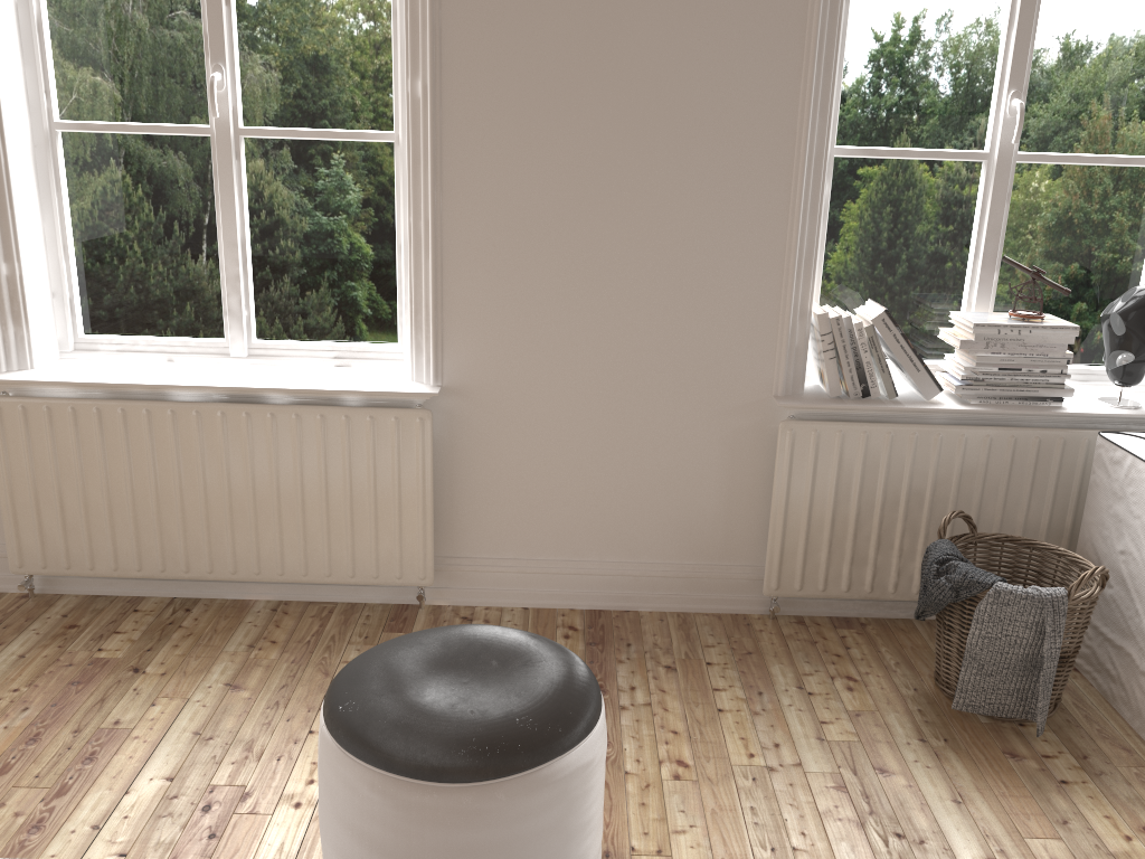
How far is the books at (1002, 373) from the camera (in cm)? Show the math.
Edge pixels: (936, 364), (1065, 380)
Real size ≈ 37.1 cm
Apparent size = √((1065 - 936)² + (380 - 364)²) = 130 px
Focal length ≈ 990 px
Depth = focal length × real size / apparent size = 990 × 37.1 / 130 = 282.5 cm
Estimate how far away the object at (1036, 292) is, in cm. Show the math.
Edge pixels: (1009, 290), (1071, 290)
Real size ≈ 16.9 cm
Apparent size = 1071 - 1009 = 62 px
Depth = focal length × real size / apparent size = 990 × 16.9 / 62 = 269.9 cm
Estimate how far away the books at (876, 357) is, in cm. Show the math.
Edge pixels: (864, 316), (891, 399)
Real size ≈ 24.8 cm
Apparent size = √((891 - 864)² + (399 - 316)²) = 87 px
Depth = focal length × real size / apparent size = 990 × 24.8 / 87 = 282.2 cm
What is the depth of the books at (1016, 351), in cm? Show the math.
Edge pixels: (963, 349), (1072, 354)
Real size ≈ 31.0 cm
Apparent size = √((1072 - 963)² + (354 - 349)²) = 109 px
Depth = focal length × real size / apparent size = 990 × 31.0 / 109 = 281.6 cm
